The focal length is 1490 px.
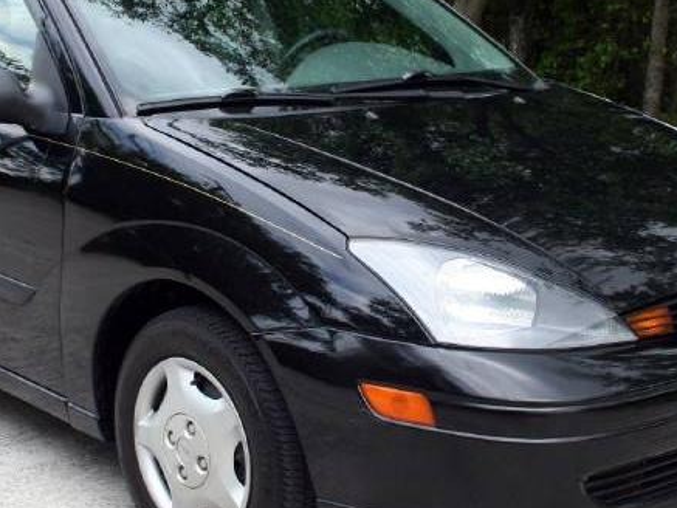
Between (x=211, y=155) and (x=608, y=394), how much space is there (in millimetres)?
1138

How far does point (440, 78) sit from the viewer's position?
14.6ft

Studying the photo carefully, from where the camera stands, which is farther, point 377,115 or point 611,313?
point 377,115

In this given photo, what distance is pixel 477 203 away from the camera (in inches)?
139

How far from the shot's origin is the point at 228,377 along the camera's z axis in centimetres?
348

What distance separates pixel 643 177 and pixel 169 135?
4.06 ft

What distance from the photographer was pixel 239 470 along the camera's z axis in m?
3.58

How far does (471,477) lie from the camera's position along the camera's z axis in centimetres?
319

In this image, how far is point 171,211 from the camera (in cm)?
364

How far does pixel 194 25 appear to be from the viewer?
423 centimetres

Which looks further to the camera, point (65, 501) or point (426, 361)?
point (65, 501)

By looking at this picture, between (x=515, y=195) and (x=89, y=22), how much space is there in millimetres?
1311

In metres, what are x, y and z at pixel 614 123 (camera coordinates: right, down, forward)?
(0.81, -0.38, 4.37)

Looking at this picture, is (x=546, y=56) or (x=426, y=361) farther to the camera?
(x=546, y=56)

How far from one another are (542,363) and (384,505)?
48cm

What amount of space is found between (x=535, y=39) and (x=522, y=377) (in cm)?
1218

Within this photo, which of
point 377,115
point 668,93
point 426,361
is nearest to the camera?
point 426,361

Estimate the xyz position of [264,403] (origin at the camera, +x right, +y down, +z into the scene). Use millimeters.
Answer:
(-170, 340, 3416)

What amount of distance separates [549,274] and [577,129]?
3.26ft

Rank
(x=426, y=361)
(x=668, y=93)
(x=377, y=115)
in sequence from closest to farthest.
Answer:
1. (x=426, y=361)
2. (x=377, y=115)
3. (x=668, y=93)

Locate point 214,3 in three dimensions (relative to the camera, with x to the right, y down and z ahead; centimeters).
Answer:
(-36, -73, 434)

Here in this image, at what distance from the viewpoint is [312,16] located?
4489 mm

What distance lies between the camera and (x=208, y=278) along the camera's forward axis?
138 inches
